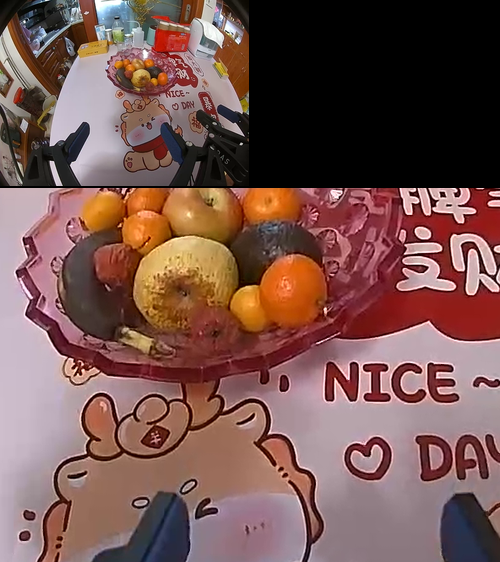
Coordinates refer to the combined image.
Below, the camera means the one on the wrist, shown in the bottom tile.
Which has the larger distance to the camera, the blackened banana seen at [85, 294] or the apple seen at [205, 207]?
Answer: The apple
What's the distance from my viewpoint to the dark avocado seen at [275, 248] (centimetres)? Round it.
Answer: Roughly 34 cm
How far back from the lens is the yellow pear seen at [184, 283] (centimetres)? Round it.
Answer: Roughly 32 cm
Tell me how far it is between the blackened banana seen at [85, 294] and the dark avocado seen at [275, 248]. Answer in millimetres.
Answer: Roughly 131 mm
